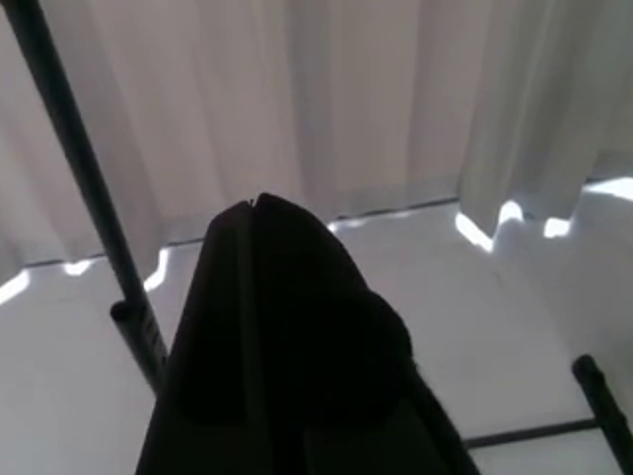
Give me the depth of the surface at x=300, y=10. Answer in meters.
Close to 1.10 meters.

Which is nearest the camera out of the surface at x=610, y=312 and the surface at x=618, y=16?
Looks like the surface at x=618, y=16.

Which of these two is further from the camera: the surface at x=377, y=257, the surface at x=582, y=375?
The surface at x=377, y=257 is farther.

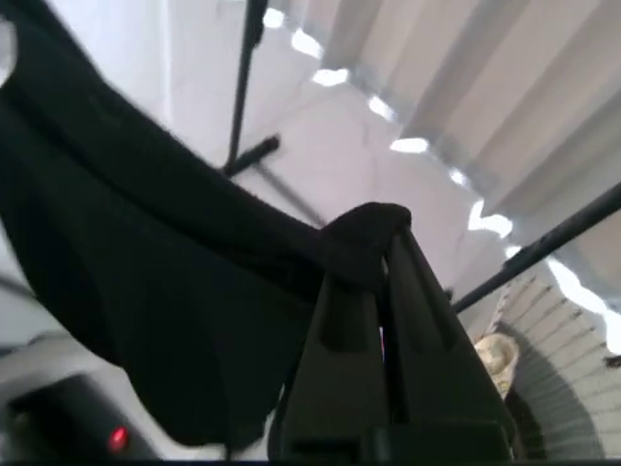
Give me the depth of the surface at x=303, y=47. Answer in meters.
Close to 1.67 meters.

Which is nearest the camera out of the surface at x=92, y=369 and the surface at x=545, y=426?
Looks like the surface at x=92, y=369.

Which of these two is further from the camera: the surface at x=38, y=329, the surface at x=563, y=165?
The surface at x=563, y=165 is farther.

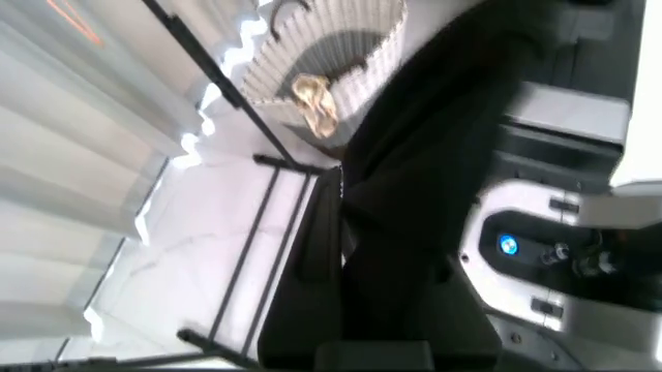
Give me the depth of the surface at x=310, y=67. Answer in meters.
Close to 1.20 meters.

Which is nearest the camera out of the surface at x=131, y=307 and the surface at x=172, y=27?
Looks like the surface at x=172, y=27.

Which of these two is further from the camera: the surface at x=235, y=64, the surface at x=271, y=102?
The surface at x=235, y=64 is farther.

